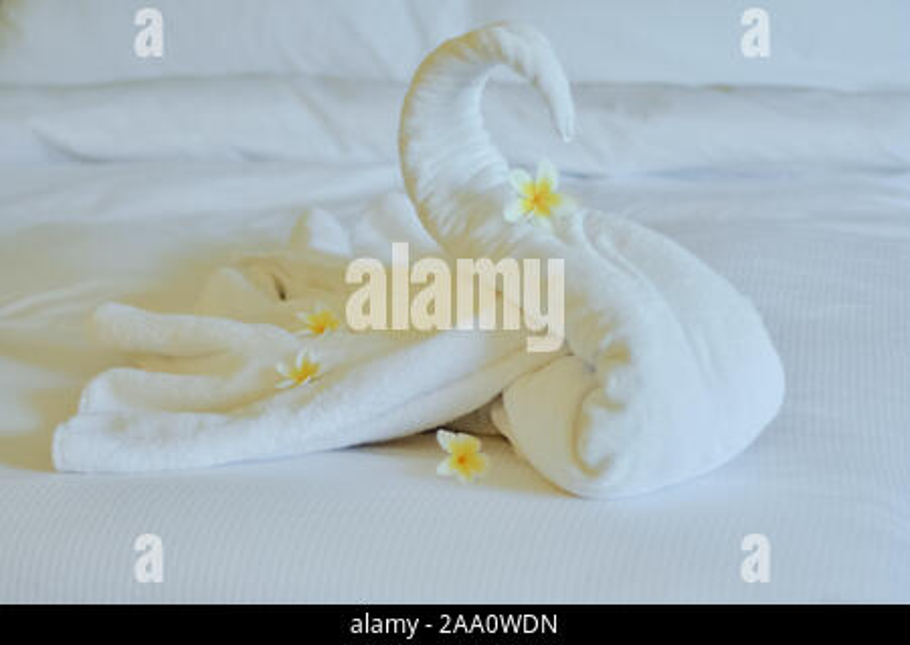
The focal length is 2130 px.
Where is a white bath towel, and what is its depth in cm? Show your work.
Location: (365, 389)
Edge pixels: (85, 389), (753, 310)
Span in the image = √((753 - 85)² + (389 - 310)²) = 673 px
Actual span ≈ 60.5 cm
Depth = focal length · actual span / span in the image = 2130 · 60.5 / 673 = 191.5 cm
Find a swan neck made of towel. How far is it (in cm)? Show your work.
Location: (458, 122)
Edge pixels: (419, 215), (522, 25)
Span in the image = √((522 - 419)² + (215 - 25)²) = 216 px
Actual span ≈ 20.5 cm
Depth = focal length · actual span / span in the image = 2130 · 20.5 / 216 = 202.2 cm
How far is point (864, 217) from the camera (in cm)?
247.0
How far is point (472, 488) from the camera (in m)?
1.851
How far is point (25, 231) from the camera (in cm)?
263.3
